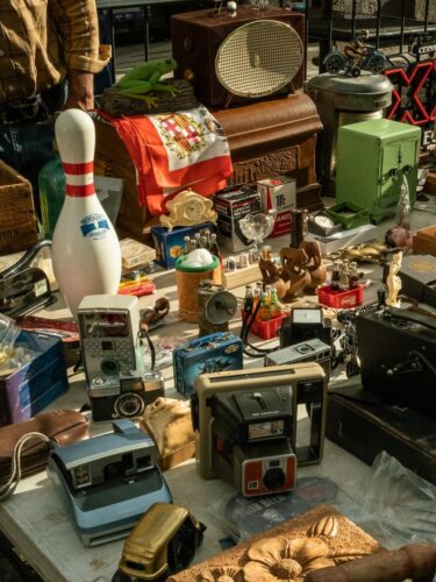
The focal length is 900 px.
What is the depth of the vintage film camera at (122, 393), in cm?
233.8
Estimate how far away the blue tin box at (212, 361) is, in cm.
243.4
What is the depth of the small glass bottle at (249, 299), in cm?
273.6
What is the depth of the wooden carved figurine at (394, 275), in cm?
285.7
